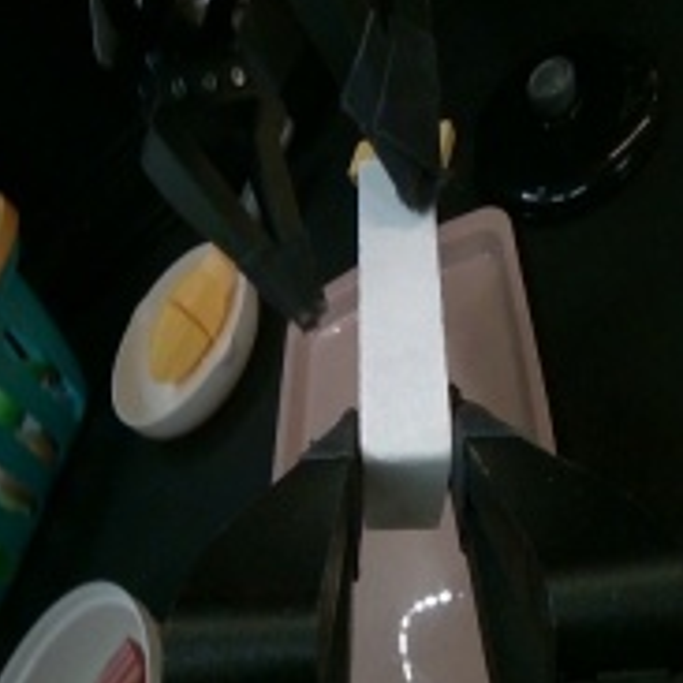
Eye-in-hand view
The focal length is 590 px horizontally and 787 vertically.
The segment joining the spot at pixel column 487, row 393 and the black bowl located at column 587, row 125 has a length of 6 inches.
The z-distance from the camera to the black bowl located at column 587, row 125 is 13 inches.
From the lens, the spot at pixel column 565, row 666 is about 3 inches away.
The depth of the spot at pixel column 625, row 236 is 12 inches.
